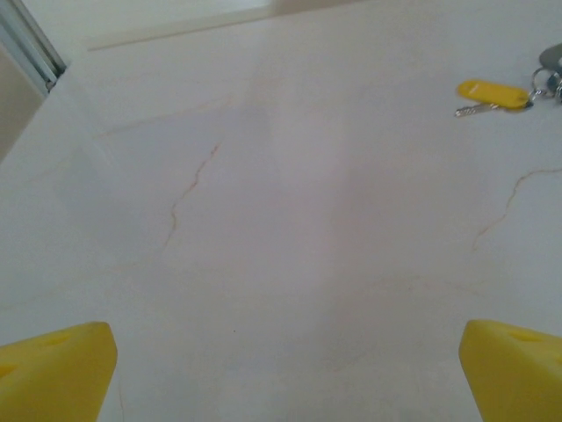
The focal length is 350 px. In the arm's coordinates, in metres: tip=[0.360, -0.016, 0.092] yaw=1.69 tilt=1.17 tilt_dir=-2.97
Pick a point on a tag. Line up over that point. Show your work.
Tag: at (492, 92)
Where the gripper would land: (312, 404)
Error right in the image ≈ 0.148 m
Error up in the image ≈ 0.201 m
Image right, in the arm's axes = (cos(yaw), sin(yaw)) = (cos(1.69), sin(1.69)) = (-0.119, 0.993)
Image up, in the arm's axes = (-sin(yaw), cos(yaw)) = (-0.993, -0.119)
Move = error right · image right + error up · image up = 0.148 · (-0.119, 0.993) + 0.201 · (-0.993, -0.119) = (-0.217, 0.123) m
Goal = tip + move = (0.360, -0.016) + (-0.217, 0.123) = (0.143, 0.107) m
Length of the move = √((-0.217)² + 0.123²) = 0.249 m
Lined up before moving (within 0.02 m)? 0.249 ≥ 0.02, so no
